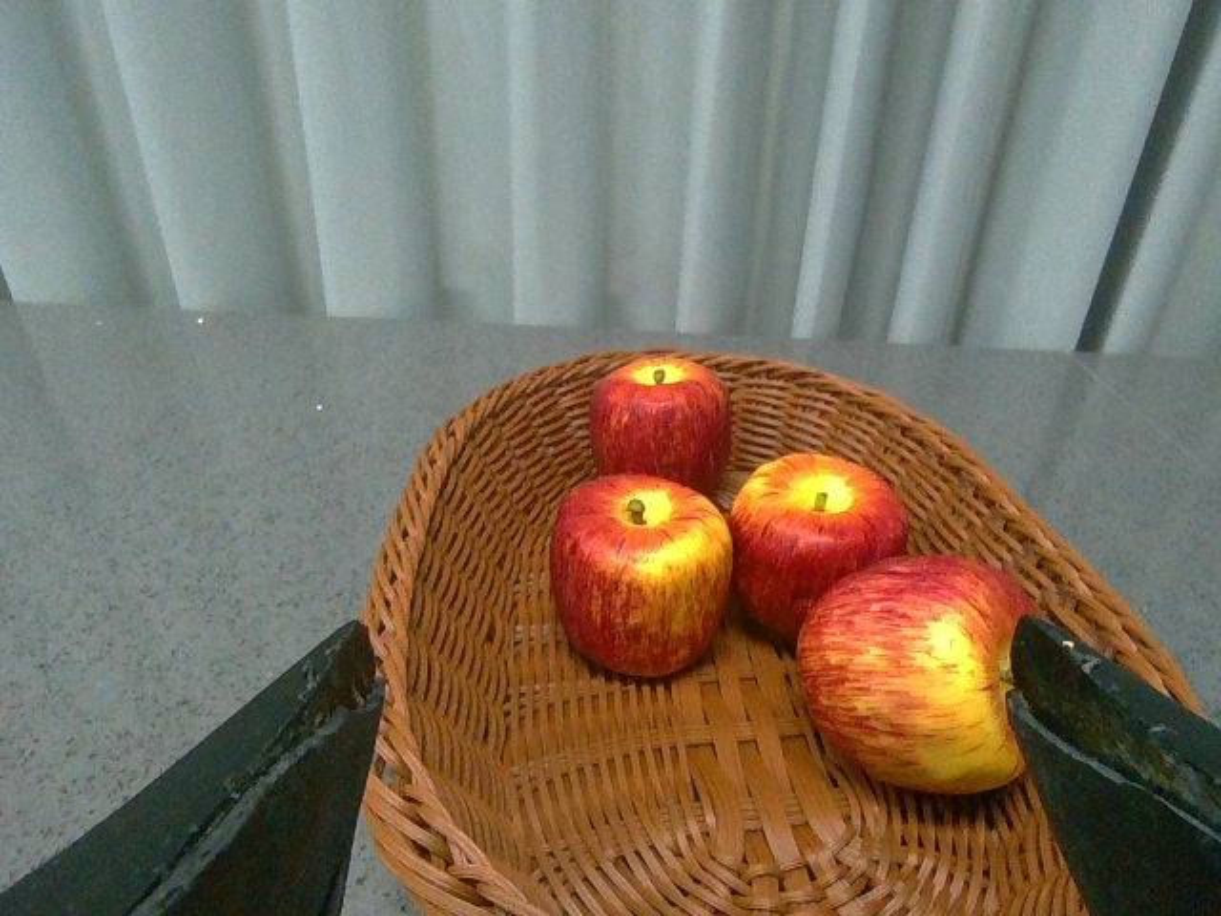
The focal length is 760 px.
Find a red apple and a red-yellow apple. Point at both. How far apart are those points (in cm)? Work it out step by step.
Red apple: pixel (641, 548), depth ≈ 26.3 cm
Red-yellow apple: pixel (905, 644), depth ≈ 21.7 cm
Gap across the image ≈ 7.7 cm
Depth gap = 26.3 - 21.7 = 4.6 cm
Straight-line distance = sqrt(gap across the image^2 + depth gap^2) = sqrt(7.7^2 + 4.6^2) = 9.0 cm
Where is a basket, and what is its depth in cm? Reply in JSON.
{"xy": [544, 783], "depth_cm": 24.8}
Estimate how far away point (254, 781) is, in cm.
6.9
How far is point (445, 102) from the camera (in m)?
0.615
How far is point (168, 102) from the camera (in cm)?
59.4
